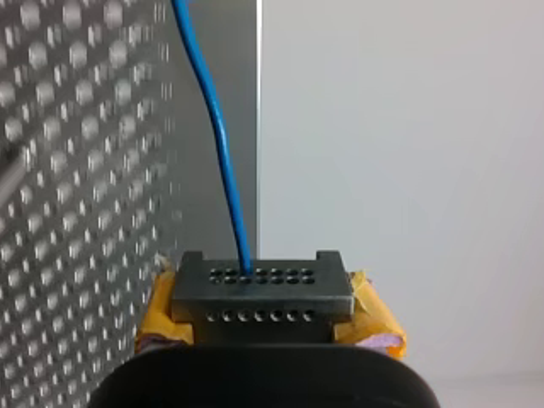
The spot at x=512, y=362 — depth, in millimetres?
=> 1291
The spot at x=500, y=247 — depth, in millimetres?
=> 1116
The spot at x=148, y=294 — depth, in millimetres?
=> 334
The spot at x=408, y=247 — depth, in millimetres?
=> 1076
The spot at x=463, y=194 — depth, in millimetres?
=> 1029
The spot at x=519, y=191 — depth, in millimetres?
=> 1039
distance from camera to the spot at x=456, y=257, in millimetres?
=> 1121
